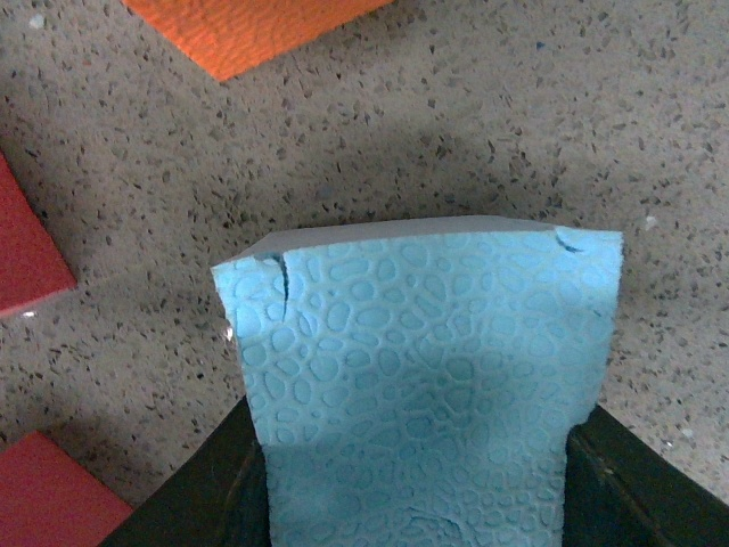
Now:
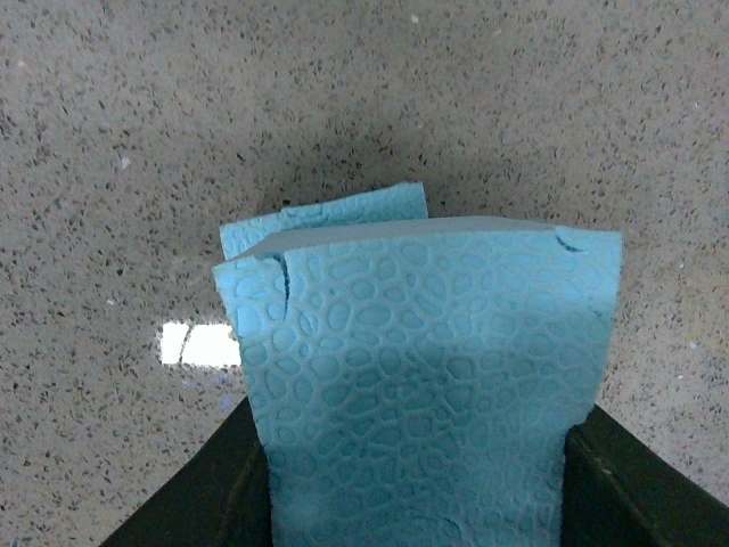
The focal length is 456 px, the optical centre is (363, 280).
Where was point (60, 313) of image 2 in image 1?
hidden
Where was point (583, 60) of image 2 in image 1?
out of view
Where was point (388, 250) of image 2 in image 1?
moved
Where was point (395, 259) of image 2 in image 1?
moved
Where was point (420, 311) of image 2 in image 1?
moved
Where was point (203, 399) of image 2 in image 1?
hidden
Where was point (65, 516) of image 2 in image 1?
out of view
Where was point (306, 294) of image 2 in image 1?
moved
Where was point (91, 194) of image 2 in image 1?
hidden
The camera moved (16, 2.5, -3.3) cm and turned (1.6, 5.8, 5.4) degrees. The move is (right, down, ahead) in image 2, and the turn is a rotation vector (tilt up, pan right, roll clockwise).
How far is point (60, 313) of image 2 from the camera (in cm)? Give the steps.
Match in image 1: hidden, so can't triangulate
Depth by eye ≈ 17.4 cm
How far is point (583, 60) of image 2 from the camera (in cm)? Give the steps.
Match in image 1: out of view, so can't triangulate
Depth by eye ≈ 19.2 cm
